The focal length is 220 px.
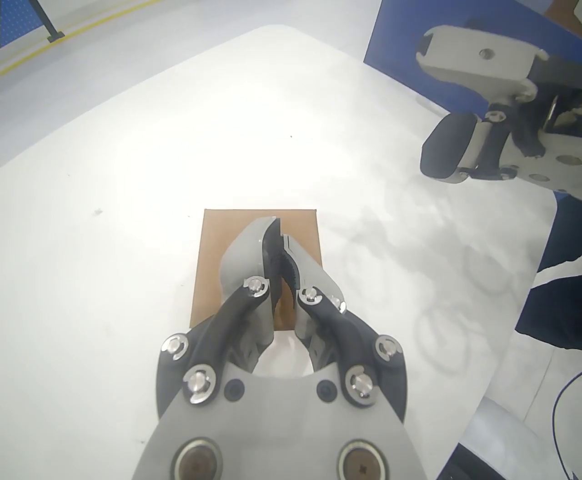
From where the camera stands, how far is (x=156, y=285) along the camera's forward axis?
0.704 feet

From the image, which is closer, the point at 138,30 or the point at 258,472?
the point at 258,472

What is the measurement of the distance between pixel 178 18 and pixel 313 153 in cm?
253.7

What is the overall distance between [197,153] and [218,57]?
8.67 inches

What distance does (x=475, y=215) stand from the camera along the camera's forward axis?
0.847 feet

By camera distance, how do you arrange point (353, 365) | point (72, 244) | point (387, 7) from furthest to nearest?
point (387, 7) → point (72, 244) → point (353, 365)

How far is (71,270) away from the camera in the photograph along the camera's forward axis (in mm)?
217

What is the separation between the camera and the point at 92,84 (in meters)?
1.419

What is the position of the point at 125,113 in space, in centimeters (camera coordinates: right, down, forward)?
(-23.1, -18.6, 30.4)

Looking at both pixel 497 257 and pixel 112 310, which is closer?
pixel 112 310

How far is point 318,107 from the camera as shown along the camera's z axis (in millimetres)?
324

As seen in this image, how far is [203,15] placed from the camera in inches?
70.03

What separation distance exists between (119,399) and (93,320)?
7.7 centimetres

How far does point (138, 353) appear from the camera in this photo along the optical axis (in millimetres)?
190

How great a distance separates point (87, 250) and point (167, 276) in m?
0.097

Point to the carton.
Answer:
[213, 255]

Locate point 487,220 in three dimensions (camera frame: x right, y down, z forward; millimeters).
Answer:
(253, -24, 256)

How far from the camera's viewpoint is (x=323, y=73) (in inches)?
14.05
